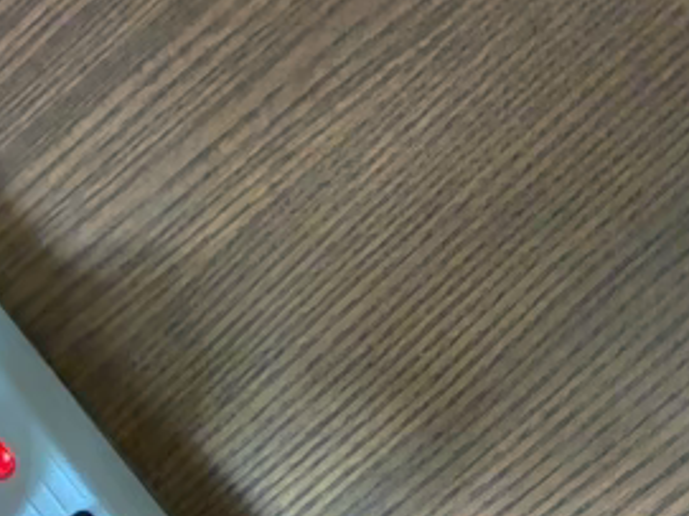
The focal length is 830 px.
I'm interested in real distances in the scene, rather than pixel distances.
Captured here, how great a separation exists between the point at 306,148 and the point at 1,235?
0.061 m

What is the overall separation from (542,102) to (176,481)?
0.313ft

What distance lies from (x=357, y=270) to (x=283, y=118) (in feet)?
0.102

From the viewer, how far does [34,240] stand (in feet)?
0.523

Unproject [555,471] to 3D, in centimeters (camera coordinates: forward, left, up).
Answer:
(14.1, -3.7, -3.7)

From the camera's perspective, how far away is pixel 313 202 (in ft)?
0.497

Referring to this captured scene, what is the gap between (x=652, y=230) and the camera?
0.461 ft

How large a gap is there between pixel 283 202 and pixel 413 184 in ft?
0.078

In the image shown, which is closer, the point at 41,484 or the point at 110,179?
the point at 41,484

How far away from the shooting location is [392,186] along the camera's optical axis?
149 mm

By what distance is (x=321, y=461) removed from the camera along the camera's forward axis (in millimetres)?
148

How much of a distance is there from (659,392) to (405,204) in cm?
5.5

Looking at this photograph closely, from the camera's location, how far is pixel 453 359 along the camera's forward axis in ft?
0.477

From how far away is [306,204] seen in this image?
152mm

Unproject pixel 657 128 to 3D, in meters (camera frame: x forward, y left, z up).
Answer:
(0.141, -0.054, 0.022)

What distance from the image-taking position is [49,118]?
6.31 inches

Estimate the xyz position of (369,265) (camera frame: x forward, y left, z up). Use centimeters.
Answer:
(14.9, -0.5, -0.2)

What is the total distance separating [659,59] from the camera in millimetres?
142

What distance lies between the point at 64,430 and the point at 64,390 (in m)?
0.012
